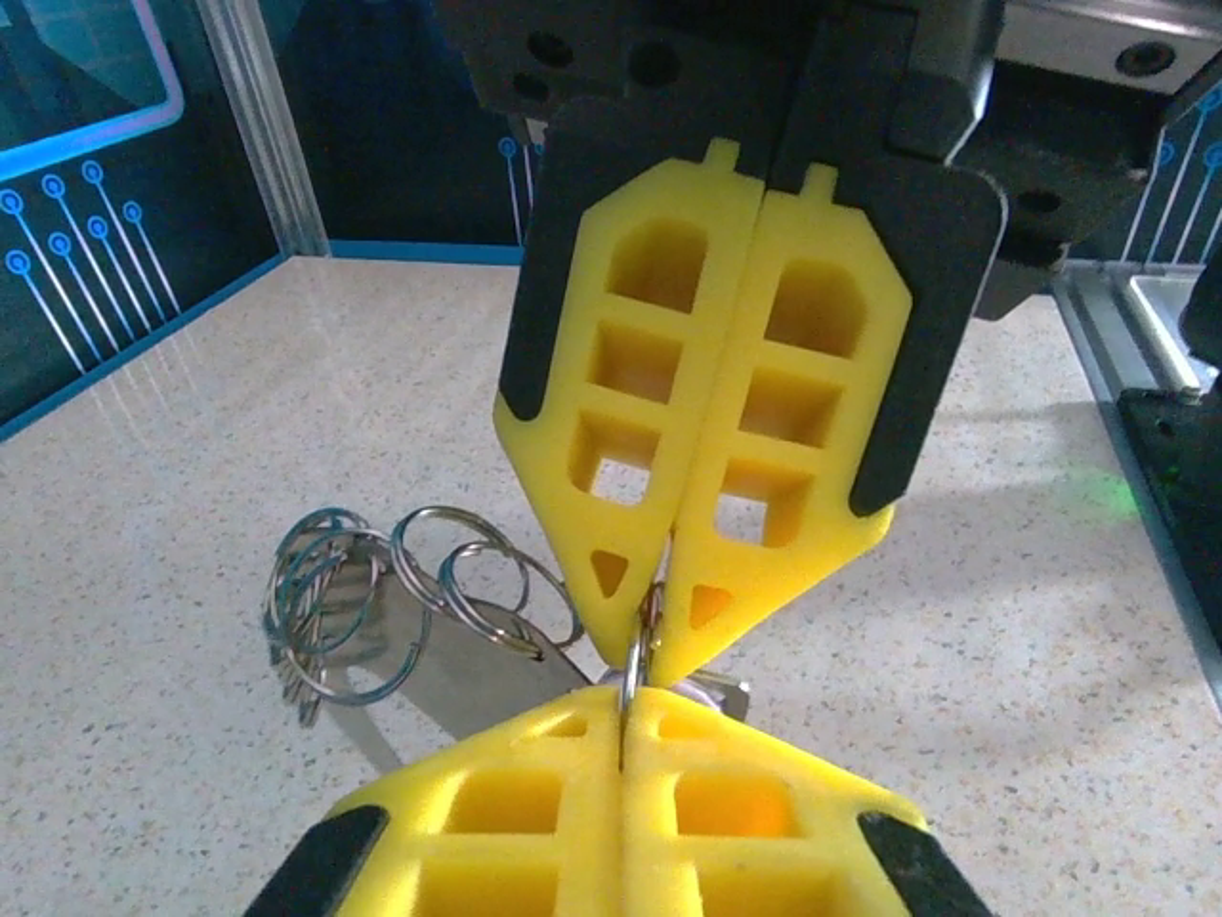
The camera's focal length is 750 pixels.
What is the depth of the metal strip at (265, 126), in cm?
72.1
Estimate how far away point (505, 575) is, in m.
0.37
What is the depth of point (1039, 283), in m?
0.12
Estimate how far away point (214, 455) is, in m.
0.48
